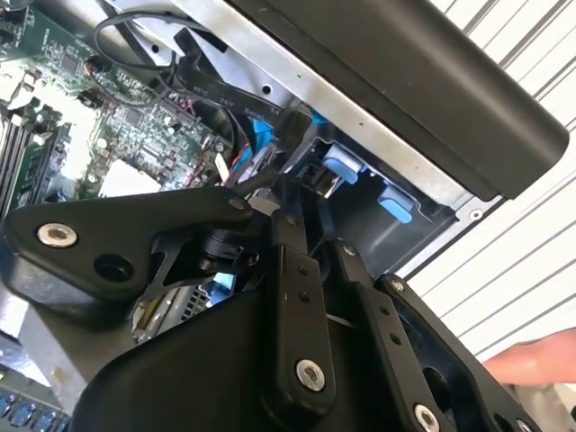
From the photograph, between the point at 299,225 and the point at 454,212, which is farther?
the point at 454,212

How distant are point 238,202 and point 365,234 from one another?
0.402 ft

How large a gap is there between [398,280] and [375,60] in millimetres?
74

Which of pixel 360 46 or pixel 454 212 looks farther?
pixel 454 212

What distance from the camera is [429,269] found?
1.184 feet

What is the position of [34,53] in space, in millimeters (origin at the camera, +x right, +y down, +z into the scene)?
(-198, -126, 276)

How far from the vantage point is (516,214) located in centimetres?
31.8

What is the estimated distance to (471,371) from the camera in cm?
9.0

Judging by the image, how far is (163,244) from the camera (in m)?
0.09

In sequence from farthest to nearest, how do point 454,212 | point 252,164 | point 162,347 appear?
point 252,164
point 454,212
point 162,347

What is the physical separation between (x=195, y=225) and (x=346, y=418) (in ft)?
0.19

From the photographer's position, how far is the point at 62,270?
0.210ft

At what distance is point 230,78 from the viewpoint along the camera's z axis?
194 millimetres

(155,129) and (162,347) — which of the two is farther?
(155,129)

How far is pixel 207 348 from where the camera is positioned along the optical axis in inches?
2.73

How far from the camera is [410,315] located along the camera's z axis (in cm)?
10.8

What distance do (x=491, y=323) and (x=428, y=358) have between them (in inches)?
13.84

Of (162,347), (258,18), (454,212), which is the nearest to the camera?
(162,347)

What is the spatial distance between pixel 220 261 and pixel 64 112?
27.1 centimetres

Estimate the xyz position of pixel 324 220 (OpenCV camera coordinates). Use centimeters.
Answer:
(1.5, 0.2, 14.2)

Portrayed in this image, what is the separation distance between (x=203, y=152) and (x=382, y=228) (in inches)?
6.65

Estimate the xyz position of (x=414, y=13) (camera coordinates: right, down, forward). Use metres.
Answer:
(0.042, -0.066, 0.116)

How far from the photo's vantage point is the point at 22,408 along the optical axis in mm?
332
